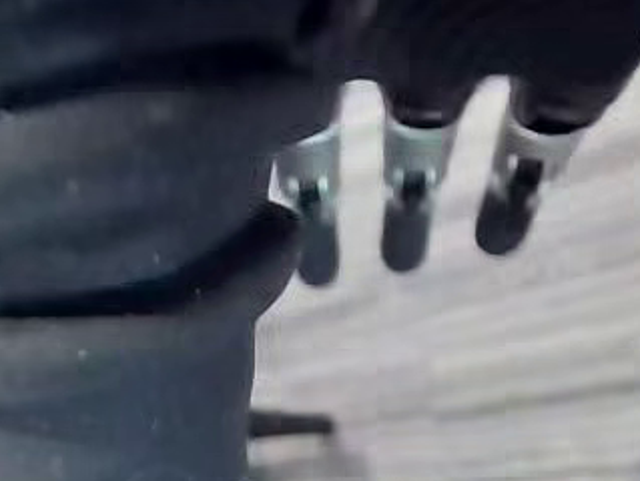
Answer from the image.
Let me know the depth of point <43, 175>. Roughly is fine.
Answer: roughly 0.05 metres
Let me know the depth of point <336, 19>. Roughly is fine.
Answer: roughly 0.06 metres
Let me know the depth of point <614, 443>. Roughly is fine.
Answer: roughly 0.49 metres
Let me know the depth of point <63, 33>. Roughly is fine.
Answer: roughly 0.04 metres
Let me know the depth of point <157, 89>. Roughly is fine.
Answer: roughly 0.05 metres
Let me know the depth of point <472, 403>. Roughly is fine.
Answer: roughly 0.56 metres
